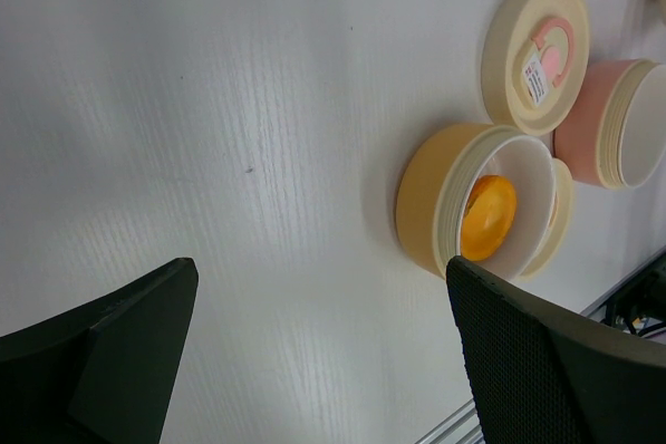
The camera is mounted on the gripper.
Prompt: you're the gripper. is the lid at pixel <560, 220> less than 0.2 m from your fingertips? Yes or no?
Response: no

